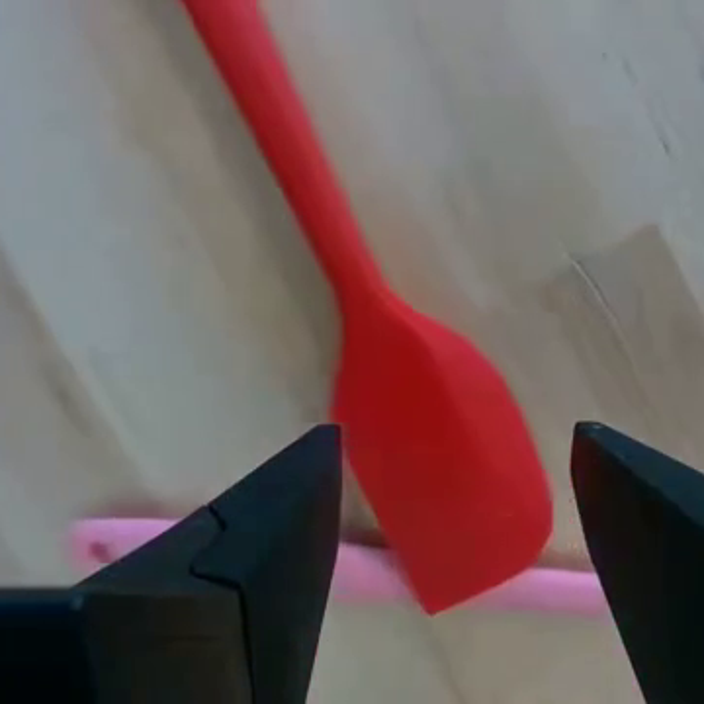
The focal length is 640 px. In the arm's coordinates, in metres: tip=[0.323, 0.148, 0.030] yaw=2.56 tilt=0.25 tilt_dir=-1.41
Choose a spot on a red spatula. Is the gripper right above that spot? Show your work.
Red spatula: at (423, 440)
Where the gripper would land: (483, 411)
Error right in the picture ≈ -0.012 m
Error up in the picture ≈ -0.007 m
Picture right, in the arm's axes = (cos(yaw), sin(yaw)) = (cos(2.56), sin(2.56)) = (-0.836, 0.549)
Picture up, in the arm's axes = (-sin(yaw), cos(yaw)) = (-0.549, -0.836)
Move = error right * picture right + error up * picture up = -0.012 * (-0.836, 0.549) + (-0.007) * (-0.549, -0.836) = (0.014, -0.001) m
New position = tip + move = (0.323, 0.148) + (0.014, -0.001) = (0.337, 0.147) m
Distance to move = sqrt(0.014^2 + (-0.001)^2) = 0.014 m
Lined up (within 0.02 m)? 0.014 < 0.02, so yes
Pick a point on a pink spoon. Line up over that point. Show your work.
Pink spoon: at (354, 568)
Where the gripper would land: (483, 411)
Error right in the picture ≈ -0.029 m
Error up in the picture ≈ -0.040 m
Picture right, in the arm's axes = (cos(yaw), sin(yaw)) = (cos(2.56), sin(2.56)) = (-0.836, 0.549)
Picture up, in the arm's axes = (-sin(yaw), cos(yaw)) = (-0.549, -0.836)
Move = error right * picture right + error up * picture up = -0.029 * (-0.836, 0.549) + (-0.040) * (-0.549, -0.836) = (0.046, 0.018) m
New position = tip + move = (0.323, 0.148) + (0.046, 0.018) = (0.369, 0.166) m
Distance to move = sqrt(0.046^2 + 0.018^2) = 0.049 m
Lined up before moving (within 0.02 m)? 0.049 >= 0.02, so no
